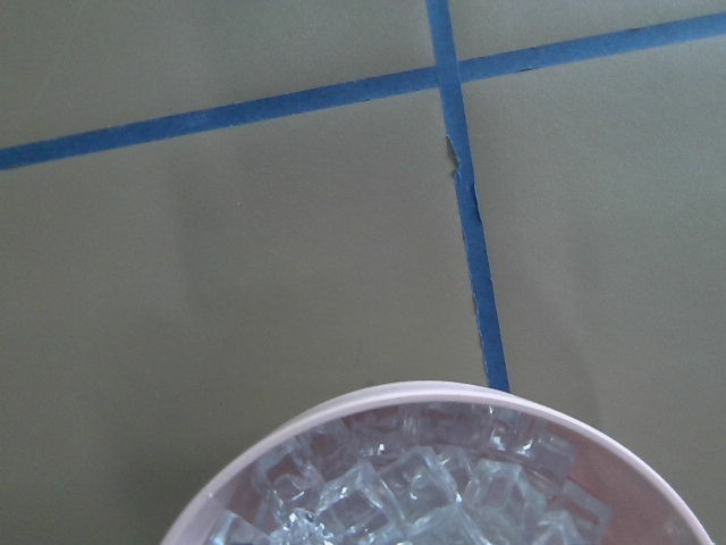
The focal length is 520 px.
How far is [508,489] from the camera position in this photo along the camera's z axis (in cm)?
20.0

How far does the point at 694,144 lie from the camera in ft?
0.826

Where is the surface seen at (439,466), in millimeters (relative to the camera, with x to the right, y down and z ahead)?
(29, 74, 199)

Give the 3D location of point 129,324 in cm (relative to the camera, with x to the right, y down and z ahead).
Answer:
(-11.6, 2.6, 26.0)

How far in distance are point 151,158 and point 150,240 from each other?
0.130ft

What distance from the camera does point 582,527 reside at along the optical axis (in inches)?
8.14

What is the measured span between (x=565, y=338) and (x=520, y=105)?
0.380 ft

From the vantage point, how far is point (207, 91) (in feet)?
0.825

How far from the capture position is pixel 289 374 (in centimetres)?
26.1

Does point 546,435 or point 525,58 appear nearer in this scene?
point 546,435

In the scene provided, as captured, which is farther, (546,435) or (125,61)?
(125,61)

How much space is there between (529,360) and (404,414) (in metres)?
0.090

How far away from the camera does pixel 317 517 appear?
0.206 metres

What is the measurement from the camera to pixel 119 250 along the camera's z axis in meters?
0.258

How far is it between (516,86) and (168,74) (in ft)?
0.546

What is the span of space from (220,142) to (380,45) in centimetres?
8.9

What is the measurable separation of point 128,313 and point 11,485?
109 mm

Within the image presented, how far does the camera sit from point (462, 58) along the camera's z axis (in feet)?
0.818

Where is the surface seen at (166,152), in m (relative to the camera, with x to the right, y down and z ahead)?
(-0.096, -0.057, 0.254)

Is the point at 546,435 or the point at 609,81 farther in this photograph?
the point at 609,81

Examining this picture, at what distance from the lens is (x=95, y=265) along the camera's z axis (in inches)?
10.16
